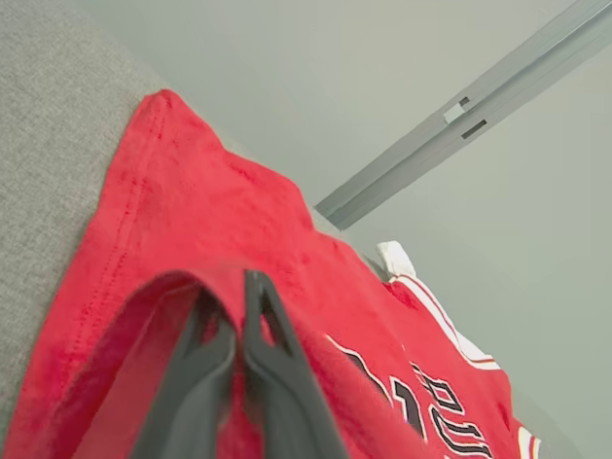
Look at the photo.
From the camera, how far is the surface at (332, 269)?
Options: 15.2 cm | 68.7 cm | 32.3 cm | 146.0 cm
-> 32.3 cm
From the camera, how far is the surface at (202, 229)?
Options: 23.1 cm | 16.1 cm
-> 23.1 cm
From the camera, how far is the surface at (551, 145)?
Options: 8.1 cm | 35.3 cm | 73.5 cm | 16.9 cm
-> 73.5 cm
